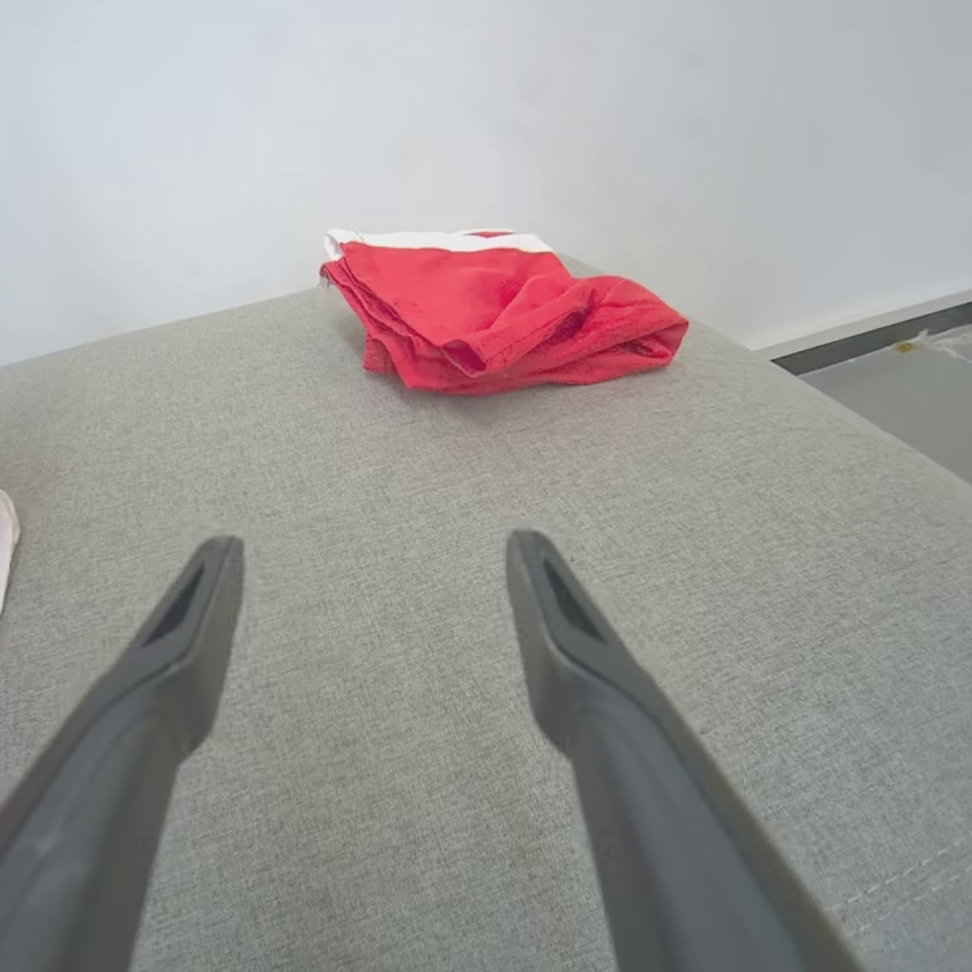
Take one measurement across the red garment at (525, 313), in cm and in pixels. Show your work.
Actual size ≈ 16.5 cm
Opposite edges: (356, 312), (679, 315)
Size in pixels = √((679 - 356)² + (315 - 312)²) = 323 px
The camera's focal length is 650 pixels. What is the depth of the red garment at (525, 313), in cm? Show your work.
Depth = focal length × actual size / size in pixels = 650 × 16.5 / 323 = 33.2 cm
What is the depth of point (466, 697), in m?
0.215
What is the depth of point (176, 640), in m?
0.086
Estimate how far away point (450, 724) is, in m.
0.208
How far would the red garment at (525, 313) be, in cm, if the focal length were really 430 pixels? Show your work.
Depth = focal length × actual size / size in pixels = 430 × 16.5 / 323 = 22.0 cm
